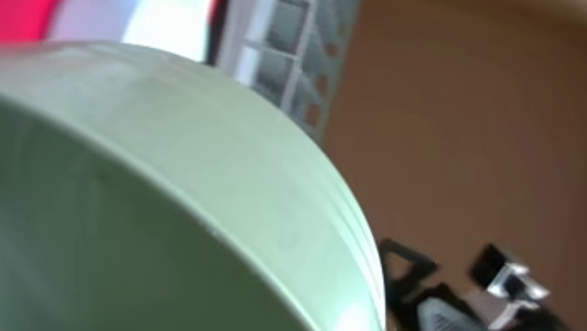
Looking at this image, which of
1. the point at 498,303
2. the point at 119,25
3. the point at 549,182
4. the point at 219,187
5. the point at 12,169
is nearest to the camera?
the point at 219,187

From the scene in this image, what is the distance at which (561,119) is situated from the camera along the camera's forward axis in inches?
41.34

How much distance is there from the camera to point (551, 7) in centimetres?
91.9

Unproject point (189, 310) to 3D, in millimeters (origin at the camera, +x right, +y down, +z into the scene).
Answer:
(-24, 35, 134)

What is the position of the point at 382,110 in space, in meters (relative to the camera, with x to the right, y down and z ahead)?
(0.187, -0.114, 1.096)

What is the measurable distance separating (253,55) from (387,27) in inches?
26.56

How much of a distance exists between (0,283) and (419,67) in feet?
3.388

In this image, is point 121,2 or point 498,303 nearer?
point 121,2

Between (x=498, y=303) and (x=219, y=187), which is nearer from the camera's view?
(x=219, y=187)

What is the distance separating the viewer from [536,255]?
3.501 feet

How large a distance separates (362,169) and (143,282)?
98.1cm

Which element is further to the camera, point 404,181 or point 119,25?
point 404,181

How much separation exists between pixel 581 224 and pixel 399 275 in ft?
2.437

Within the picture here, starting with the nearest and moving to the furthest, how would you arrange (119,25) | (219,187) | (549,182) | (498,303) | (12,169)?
(219,187) < (12,169) < (119,25) < (498,303) < (549,182)

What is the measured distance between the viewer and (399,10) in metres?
1.086

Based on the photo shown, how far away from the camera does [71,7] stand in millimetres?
284

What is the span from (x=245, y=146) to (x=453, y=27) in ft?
3.569

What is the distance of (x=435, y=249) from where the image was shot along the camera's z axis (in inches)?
42.93

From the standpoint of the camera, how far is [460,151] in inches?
42.46

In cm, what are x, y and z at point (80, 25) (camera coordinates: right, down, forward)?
(-10.0, -6.7, 27.8)

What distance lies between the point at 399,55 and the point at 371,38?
0.067m

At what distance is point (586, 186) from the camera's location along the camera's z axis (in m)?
1.047

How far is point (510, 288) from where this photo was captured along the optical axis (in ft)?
1.535
